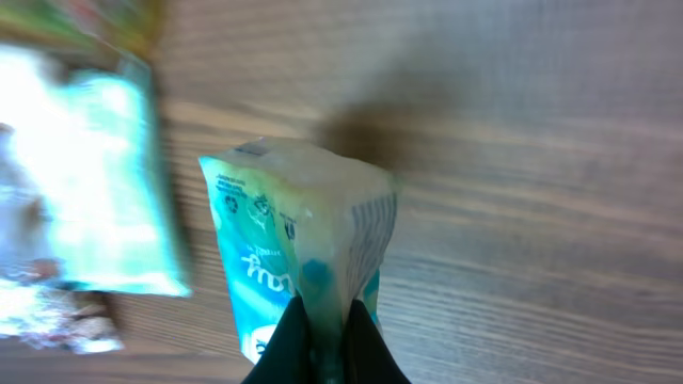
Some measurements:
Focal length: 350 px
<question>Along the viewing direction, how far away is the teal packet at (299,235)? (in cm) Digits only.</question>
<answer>7.9</answer>
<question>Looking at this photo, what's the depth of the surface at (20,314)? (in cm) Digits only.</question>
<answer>21.2</answer>
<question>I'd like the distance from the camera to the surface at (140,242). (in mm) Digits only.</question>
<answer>184</answer>
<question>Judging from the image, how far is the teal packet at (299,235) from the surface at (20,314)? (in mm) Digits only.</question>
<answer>239</answer>
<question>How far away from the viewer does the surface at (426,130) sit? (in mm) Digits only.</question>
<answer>160</answer>
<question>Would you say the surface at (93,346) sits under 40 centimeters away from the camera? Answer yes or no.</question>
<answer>Yes</answer>
